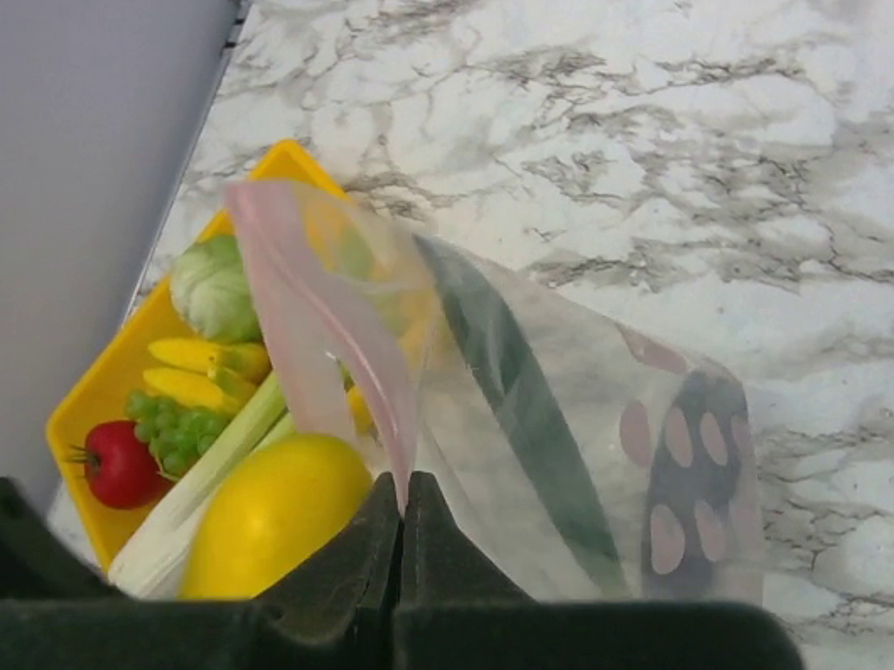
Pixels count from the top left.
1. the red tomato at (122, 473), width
About 60 millimetres across.
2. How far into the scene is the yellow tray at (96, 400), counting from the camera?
Somewhere near 643 millimetres.
